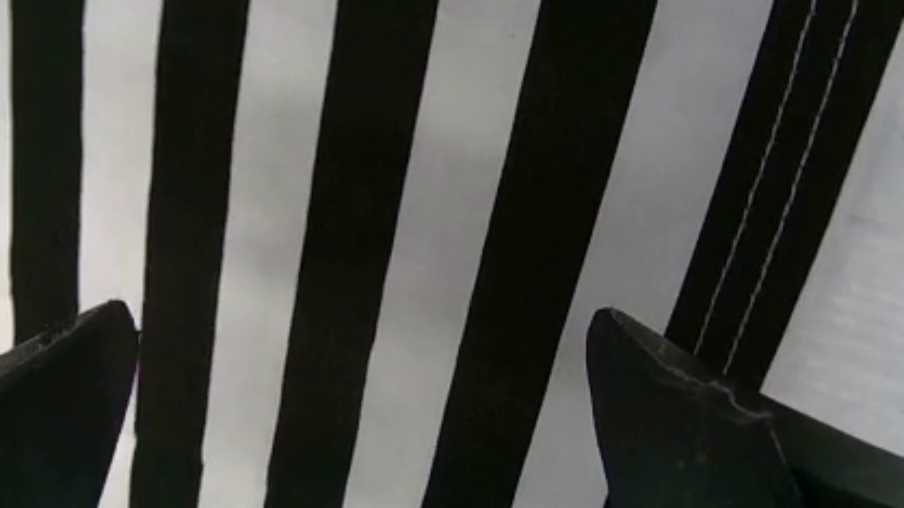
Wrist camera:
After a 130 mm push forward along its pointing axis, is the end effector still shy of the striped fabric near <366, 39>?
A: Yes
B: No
B

